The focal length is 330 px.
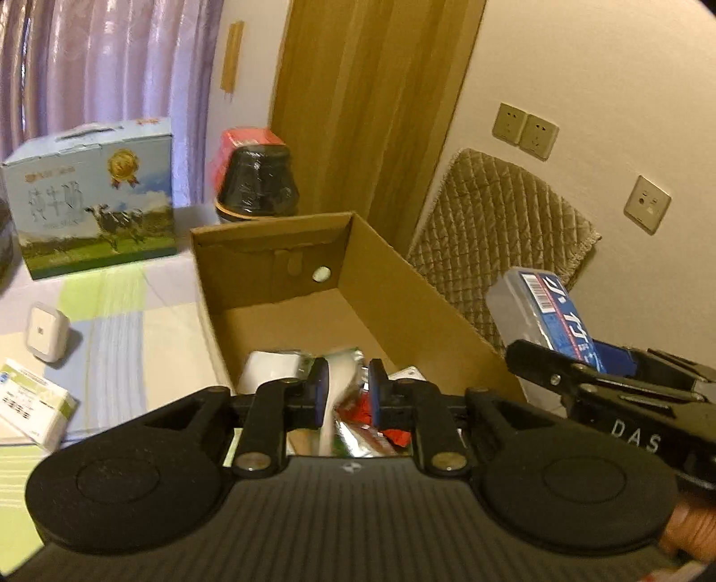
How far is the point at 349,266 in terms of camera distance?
1.499ft

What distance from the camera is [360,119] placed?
676 mm

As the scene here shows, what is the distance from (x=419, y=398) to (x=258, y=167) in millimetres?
411

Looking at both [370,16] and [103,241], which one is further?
[370,16]

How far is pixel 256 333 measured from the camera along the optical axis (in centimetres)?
40.0

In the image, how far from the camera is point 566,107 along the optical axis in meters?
0.531

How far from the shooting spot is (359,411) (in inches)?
11.61

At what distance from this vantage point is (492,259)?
0.716m

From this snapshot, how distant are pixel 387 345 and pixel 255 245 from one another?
20.2cm

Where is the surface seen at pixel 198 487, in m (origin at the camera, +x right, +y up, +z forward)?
(-0.028, -0.037, 0.049)

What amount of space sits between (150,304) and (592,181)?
812 millimetres

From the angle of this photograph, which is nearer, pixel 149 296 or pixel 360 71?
pixel 149 296

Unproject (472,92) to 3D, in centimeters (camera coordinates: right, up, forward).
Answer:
(31.1, 50.2, 72.6)

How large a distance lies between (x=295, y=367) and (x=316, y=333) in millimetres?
110

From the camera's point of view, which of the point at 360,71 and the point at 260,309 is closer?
the point at 260,309

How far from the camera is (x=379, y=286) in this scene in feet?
1.332

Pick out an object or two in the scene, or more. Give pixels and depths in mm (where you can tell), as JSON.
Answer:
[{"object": "blue milk carton", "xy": [94, 197], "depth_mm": 346}, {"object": "white spoon", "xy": [337, 385]}, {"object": "small white charger", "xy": [45, 331]}, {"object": "open cardboard box", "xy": [403, 287], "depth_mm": 368}, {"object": "white medicine box", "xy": [31, 408]}, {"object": "quilted chair", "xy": [492, 233], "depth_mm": 710}]

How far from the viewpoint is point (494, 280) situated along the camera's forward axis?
0.714m
